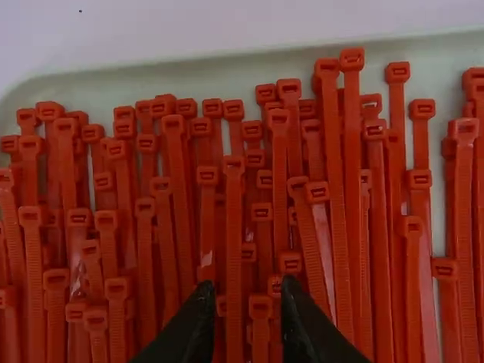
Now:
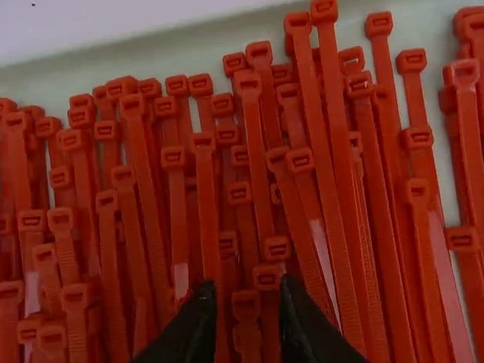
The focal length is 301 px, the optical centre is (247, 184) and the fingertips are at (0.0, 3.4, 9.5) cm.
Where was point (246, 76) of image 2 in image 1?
[278, 111]
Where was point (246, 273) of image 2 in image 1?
[261, 280]
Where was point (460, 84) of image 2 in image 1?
[461, 139]
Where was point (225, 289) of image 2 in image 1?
[244, 293]
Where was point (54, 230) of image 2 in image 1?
[100, 229]
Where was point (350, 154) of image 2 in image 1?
[360, 189]
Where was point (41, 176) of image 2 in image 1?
[84, 176]
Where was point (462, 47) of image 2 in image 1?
[467, 104]
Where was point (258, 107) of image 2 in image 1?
[285, 139]
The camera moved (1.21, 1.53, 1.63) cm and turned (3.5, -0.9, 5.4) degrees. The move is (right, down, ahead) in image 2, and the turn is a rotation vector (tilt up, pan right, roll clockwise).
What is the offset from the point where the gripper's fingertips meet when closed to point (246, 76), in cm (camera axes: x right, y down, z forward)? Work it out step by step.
Same point in image 1: (278, 111)
Lens distortion: small
With the camera's turn undone = (278, 111) rotated by (-3.5, 0.9, -5.4) degrees = (276, 127)
Disparity in y = 127 - 76 = 51 px
Pixels from centre = 127 - 184 = -57 px
Depth = (focal length * move down - pixels from centre * move ahead) / disparity = (301 * 1.53 - (-57) * 1.63) / 51 = (460.53 - (-92.91)) / 51 = 553.44 / 51 = 10.9 cm
Right of the camera = (x - centre x) * depth / focal length = (246 - 247) * 10.9 / 301 = 0.0 cm
Down from the camera = (y - centre y) * depth / focal length = (76 - 184) * 10.9 / 301 = -3.9 cm
From the fingertips = (right, down, depth) - fingertips = (0.0, -3.9, 10.9) - (0.0, 3.4, 9.5) = (0.0, -7.3, 1.4) cm
Between the fingers? no
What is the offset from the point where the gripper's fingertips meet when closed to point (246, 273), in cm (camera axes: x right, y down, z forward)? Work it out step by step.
Same point in image 1: (261, 280)
Lens distortion: small
With the camera's turn undone = (261, 280) rotated by (-3.5, 0.9, -5.4) degrees = (276, 299)
Disparity in x = 276 - 246 = 30 px
Pixels from centre = 276 - 247 = 29 px
Depth = (focal length * move right - pixels from centre * move ahead) / disparity = (301 * 1.21 - 29 * 1.63) / 30 = (364.21 - 47.27) / 30 = 316.94 / 30 = 10.6 cm
Right of the camera = (x - centre x) * depth / focal length = (246 - 247) * 10.6 / 301 = 0.0 cm
Down from the camera = (y - centre y) * depth / focal length = (273 - 184) * 10.6 / 301 = 3.1 cm
From the fingertips = (right, down, depth) - fingertips = (0.0, 3.1, 10.6) - (0.0, 3.4, 9.5) = (0.0, -0.3, 1.1) cm
Between the fingers? maybe
